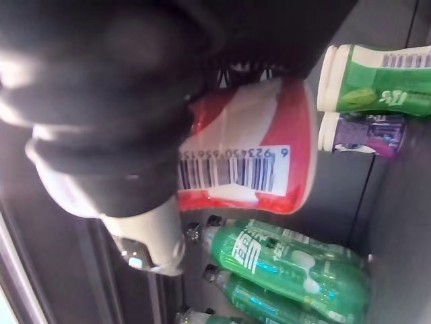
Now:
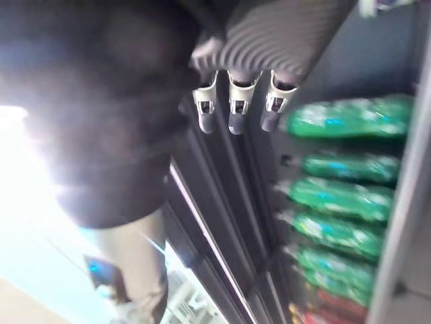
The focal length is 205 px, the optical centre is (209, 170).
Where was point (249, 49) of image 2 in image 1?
moved
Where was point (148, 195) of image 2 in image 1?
on the gripper
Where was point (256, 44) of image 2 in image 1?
moved
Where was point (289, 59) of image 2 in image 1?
moved
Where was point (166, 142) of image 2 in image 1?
on the gripper
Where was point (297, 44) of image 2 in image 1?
moved
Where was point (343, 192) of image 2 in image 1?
out of view
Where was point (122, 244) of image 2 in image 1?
moved
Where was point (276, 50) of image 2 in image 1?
moved
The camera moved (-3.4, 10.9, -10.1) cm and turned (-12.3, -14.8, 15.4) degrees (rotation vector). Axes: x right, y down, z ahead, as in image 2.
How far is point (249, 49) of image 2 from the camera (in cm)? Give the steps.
Same point in image 1: it moved, so can't triangulate
Depth by eye ≈ 7.1 cm
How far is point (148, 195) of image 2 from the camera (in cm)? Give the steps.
Same point in image 1: it moves with the camera, so can't triangulate
Depth by eye ≈ 7.7 cm
